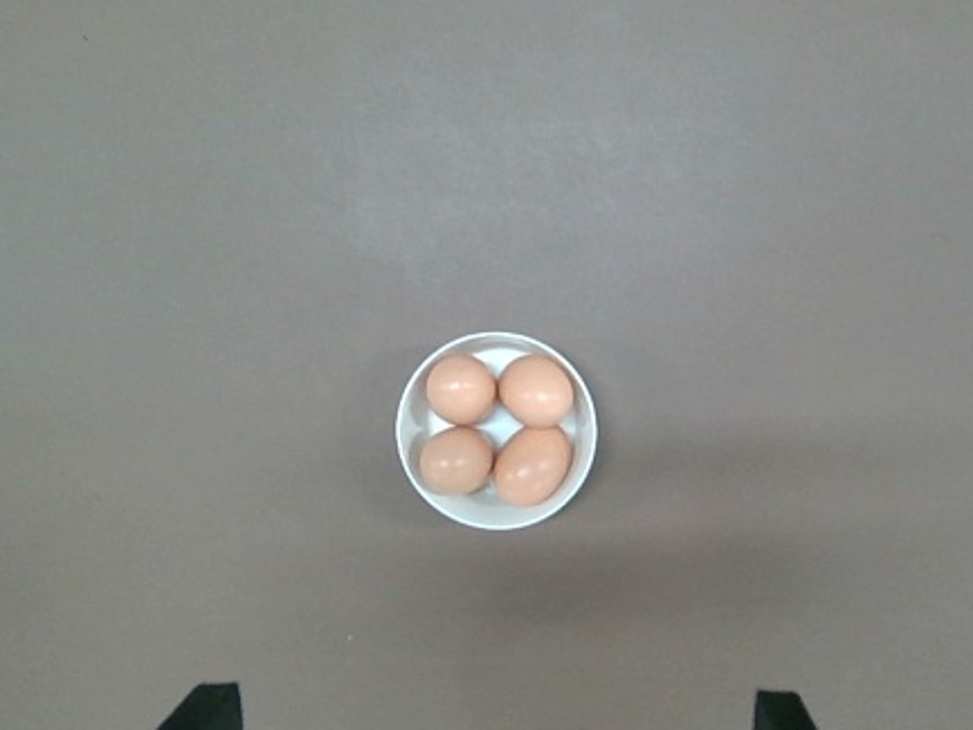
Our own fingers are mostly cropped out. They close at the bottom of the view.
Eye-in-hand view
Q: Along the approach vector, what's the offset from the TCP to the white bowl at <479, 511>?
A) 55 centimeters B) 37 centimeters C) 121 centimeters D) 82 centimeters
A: B
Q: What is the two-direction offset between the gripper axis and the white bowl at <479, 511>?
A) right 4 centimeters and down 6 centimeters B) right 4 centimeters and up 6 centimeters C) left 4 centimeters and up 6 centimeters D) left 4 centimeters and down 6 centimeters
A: D
